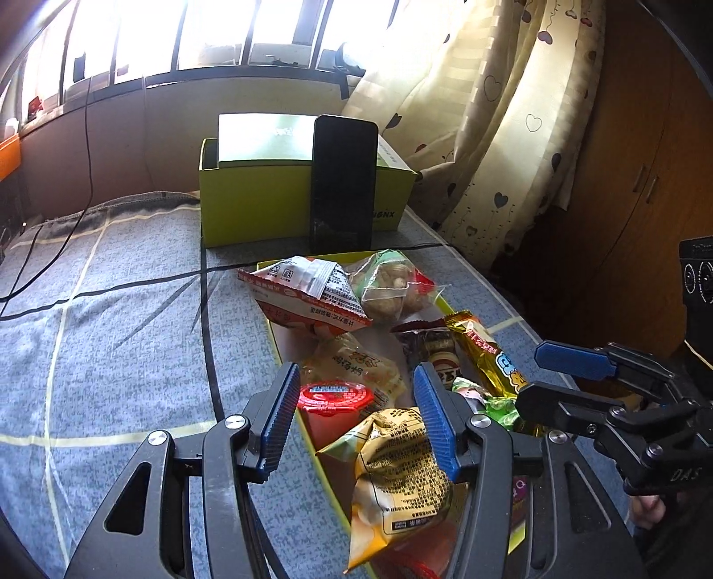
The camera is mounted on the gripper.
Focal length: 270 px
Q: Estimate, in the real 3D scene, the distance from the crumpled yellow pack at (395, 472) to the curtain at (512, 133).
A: 0.797m or so.
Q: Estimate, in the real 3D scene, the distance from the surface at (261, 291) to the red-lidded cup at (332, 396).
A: 0.081m or so.
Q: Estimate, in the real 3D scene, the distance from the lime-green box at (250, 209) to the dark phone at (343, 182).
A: 0.106m or so.
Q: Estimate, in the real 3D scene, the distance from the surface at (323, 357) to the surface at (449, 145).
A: 0.504m or so.
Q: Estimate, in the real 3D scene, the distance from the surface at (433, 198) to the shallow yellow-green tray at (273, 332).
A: 0.561m or so.
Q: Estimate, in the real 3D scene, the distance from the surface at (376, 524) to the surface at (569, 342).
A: 0.970m or so.
